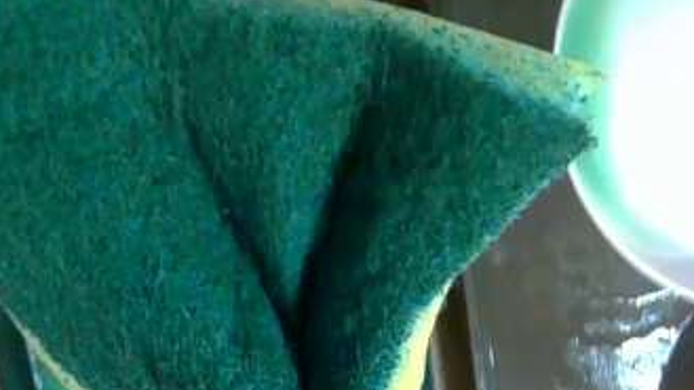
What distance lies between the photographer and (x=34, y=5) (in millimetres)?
80

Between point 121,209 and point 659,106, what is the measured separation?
0.35 metres

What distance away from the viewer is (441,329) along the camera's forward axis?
35.7 centimetres

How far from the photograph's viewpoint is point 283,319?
0.285 feet

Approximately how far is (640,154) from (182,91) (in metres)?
0.34

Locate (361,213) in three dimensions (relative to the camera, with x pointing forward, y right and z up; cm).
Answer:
(8.6, 0.2, -0.3)

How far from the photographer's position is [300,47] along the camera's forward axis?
0.276ft

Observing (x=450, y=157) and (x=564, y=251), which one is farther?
(x=564, y=251)

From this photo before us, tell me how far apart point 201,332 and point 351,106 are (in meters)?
0.03

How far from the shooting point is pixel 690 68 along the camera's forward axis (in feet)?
1.23

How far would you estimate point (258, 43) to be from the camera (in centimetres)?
8.4

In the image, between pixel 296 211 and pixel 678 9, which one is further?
pixel 678 9

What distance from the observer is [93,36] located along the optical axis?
81mm

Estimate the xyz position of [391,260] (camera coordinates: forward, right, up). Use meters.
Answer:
(0.085, 0.005, -0.008)

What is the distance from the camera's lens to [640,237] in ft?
1.21

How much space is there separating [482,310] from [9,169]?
1.017 ft

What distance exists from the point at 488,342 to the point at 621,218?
0.308 ft

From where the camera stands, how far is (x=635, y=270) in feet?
1.26

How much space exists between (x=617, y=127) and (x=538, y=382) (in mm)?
141

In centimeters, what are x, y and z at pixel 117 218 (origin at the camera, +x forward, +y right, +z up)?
(8.2, -2.8, -0.3)
